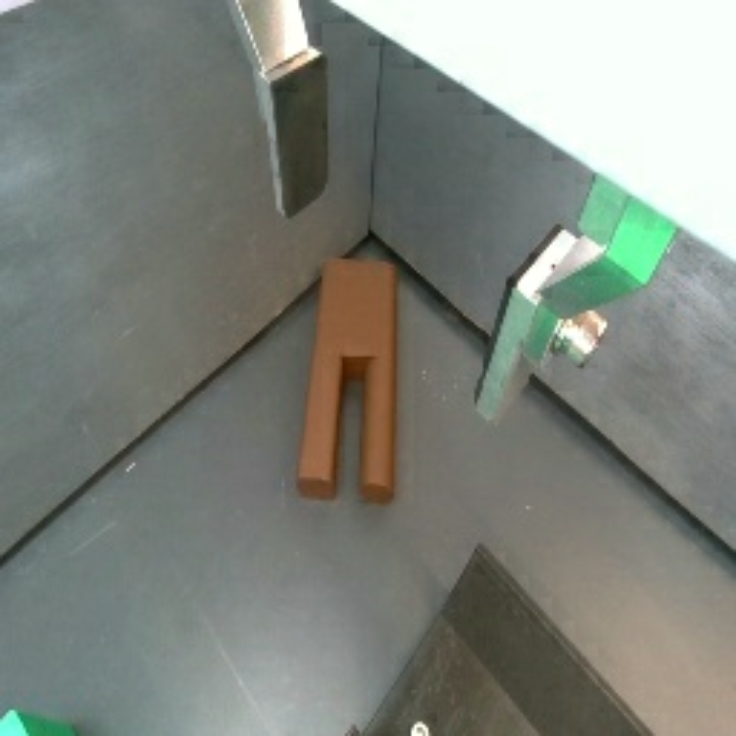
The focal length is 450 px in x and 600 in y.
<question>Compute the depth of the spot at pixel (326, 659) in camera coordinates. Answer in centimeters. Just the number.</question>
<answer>25.8</answer>
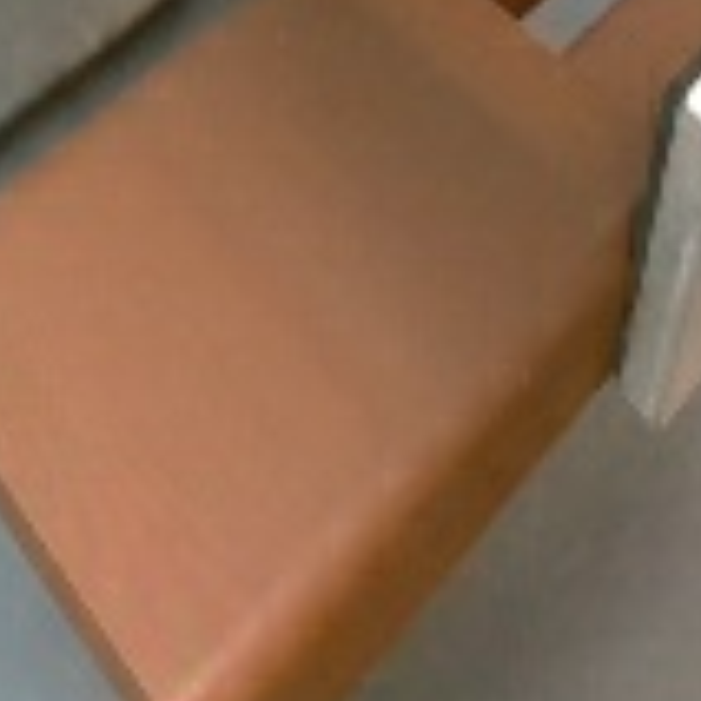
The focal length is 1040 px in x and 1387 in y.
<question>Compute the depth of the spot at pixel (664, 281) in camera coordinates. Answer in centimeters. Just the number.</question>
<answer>12.3</answer>
